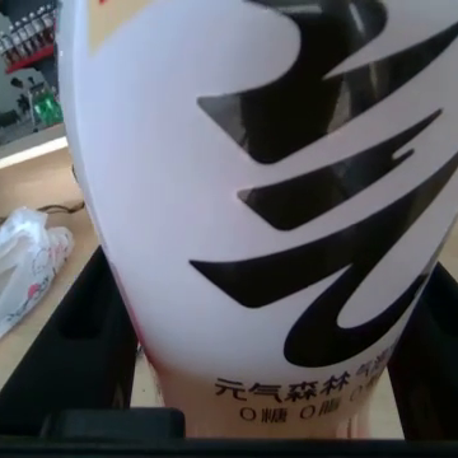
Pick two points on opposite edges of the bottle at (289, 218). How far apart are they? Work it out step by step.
Actual span ≈ 5.9 cm
Opposite edges: (93, 218), (454, 218)
Span in pixels = 454 - 93 = 361 px
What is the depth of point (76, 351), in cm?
7.8
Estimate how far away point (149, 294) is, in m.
0.07
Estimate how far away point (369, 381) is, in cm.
8.4
